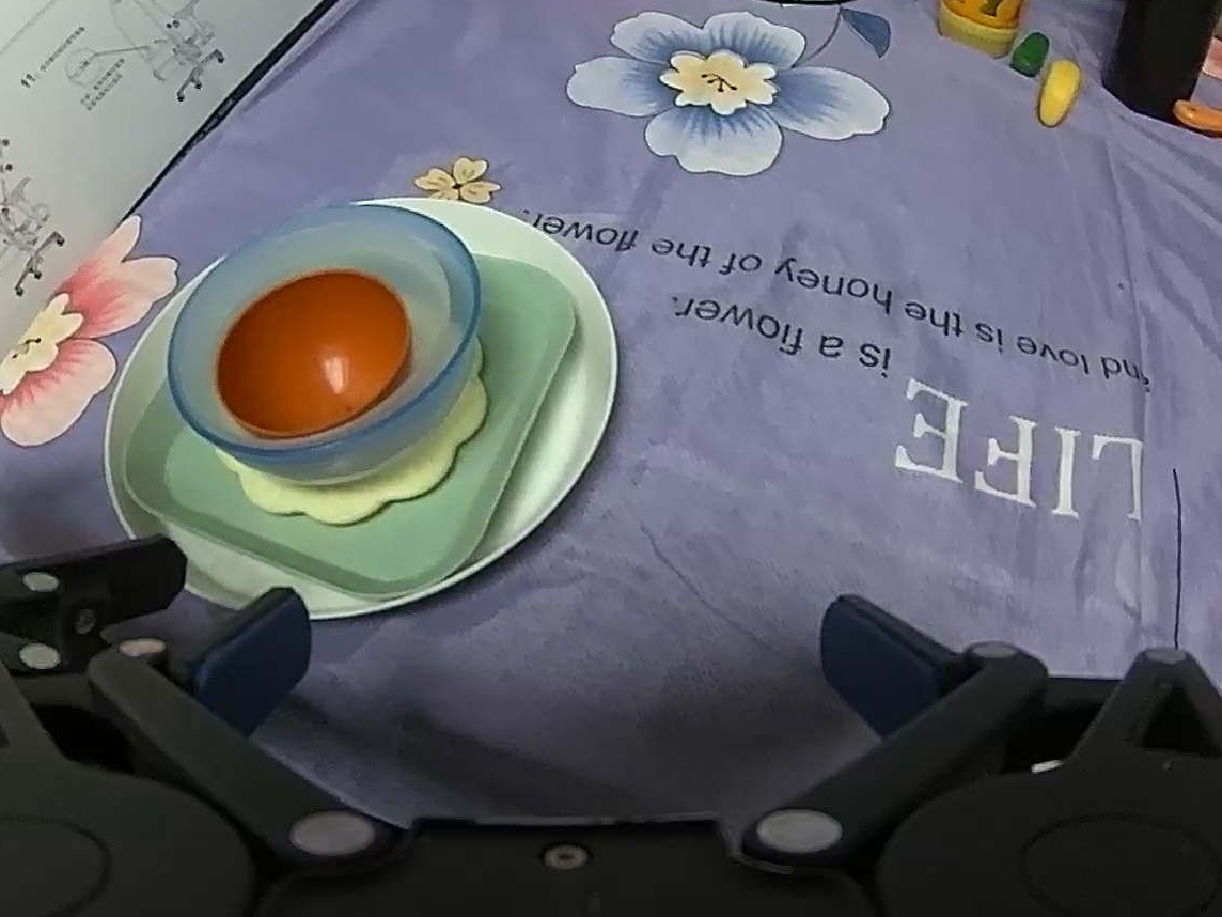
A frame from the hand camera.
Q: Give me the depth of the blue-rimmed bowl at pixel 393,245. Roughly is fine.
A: The image puts the blue-rimmed bowl at pixel 393,245 at a depth of 254 mm.
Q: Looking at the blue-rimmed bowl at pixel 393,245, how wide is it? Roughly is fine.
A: A grasp on the blue-rimmed bowl at pixel 393,245 requires a jaw opening of about 100 mm.
